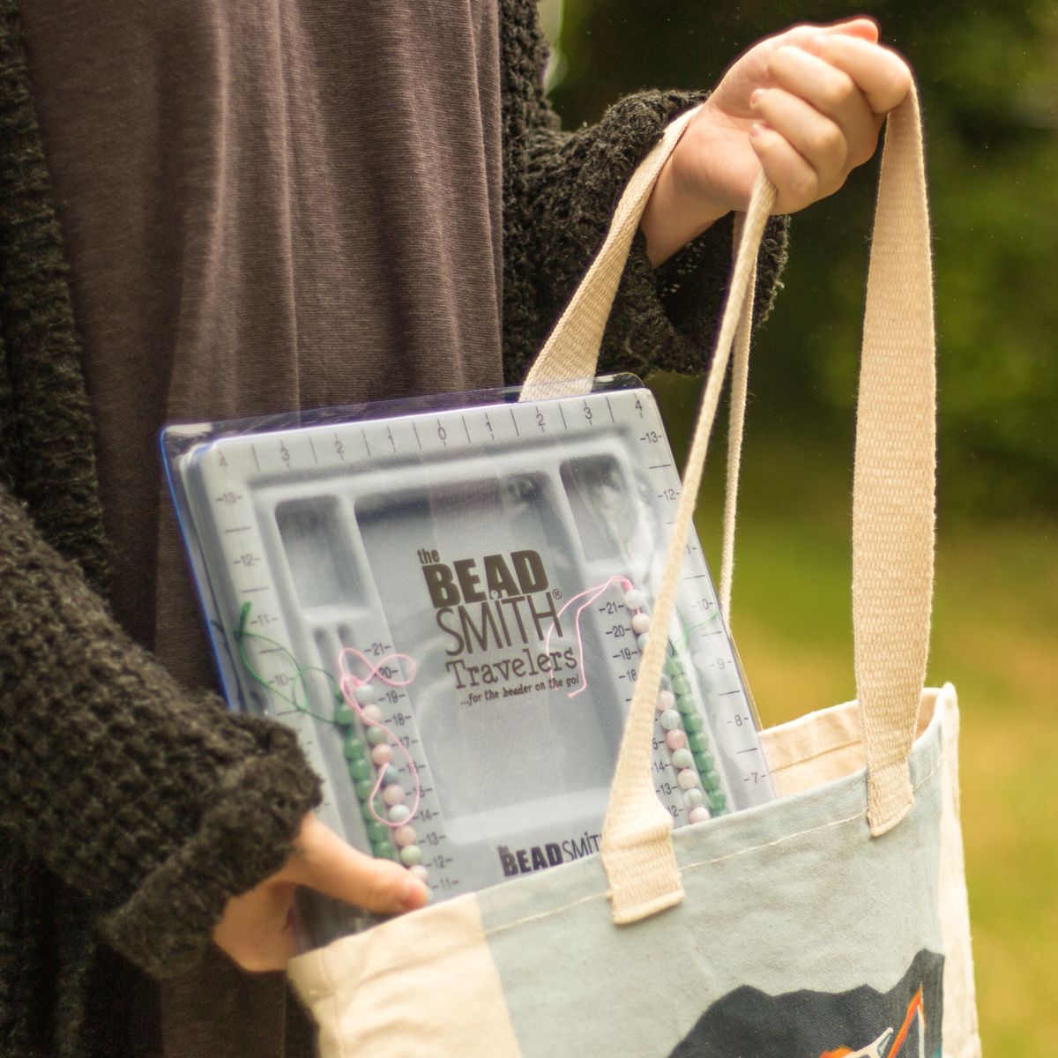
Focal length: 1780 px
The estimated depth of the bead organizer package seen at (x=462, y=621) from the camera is 882 millimeters.
